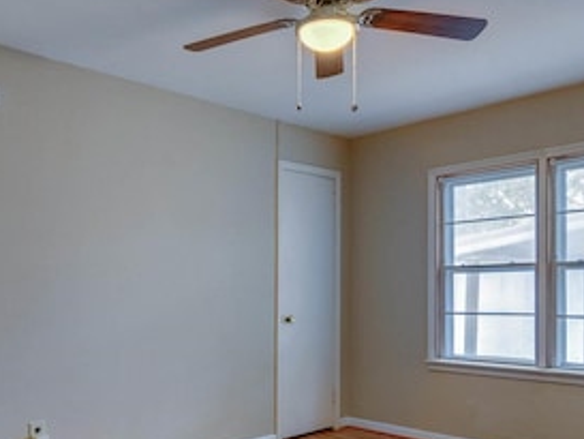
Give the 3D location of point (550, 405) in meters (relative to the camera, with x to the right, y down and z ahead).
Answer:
(1.68, 1.24, 4.12)

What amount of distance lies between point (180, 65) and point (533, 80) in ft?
7.11

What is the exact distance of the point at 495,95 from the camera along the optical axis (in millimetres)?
4354

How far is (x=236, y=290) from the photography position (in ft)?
14.2

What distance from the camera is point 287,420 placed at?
181 inches

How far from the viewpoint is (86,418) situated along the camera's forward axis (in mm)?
3350

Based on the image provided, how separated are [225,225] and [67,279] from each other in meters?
1.29

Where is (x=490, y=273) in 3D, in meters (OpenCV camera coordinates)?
(1.41, 0.41, 4.57)

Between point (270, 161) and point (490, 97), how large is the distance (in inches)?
61.4

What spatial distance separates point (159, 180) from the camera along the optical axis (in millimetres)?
3918

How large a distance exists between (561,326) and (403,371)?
1204 millimetres

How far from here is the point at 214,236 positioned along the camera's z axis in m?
4.23

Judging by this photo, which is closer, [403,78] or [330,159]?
[403,78]

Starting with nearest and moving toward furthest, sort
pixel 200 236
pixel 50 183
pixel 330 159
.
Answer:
pixel 50 183 → pixel 200 236 → pixel 330 159

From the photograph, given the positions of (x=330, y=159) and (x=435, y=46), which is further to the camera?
(x=330, y=159)

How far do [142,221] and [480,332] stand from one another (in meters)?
2.58

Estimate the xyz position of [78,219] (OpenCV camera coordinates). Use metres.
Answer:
(-1.24, 0.01, 3.43)

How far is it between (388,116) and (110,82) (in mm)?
2096

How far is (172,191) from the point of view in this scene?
13.1 feet

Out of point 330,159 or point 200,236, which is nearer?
point 200,236

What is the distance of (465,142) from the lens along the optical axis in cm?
471

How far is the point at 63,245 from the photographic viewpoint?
3.35 meters

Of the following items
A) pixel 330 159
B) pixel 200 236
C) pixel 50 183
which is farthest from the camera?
pixel 330 159
